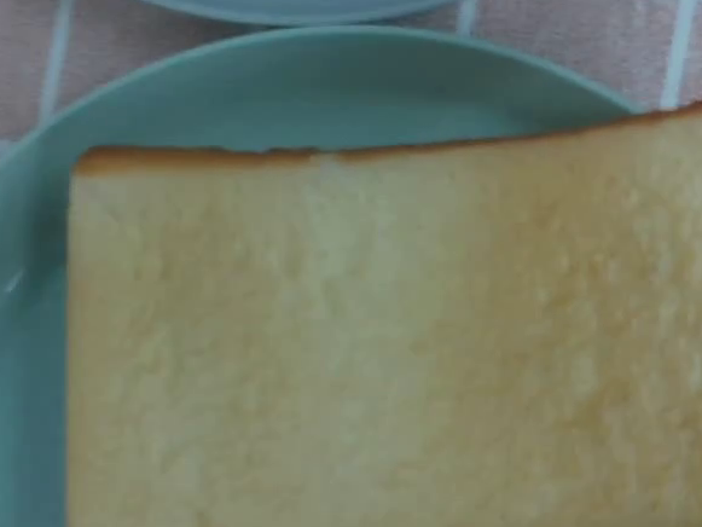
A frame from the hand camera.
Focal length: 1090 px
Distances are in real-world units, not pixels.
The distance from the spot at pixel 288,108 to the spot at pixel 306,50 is 0.5 inches.
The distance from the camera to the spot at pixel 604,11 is 8.3 inches.
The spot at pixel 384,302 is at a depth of 4.9 inches.
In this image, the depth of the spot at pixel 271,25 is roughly 8.2 inches.
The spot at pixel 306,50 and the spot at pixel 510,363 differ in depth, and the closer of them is the spot at pixel 510,363.
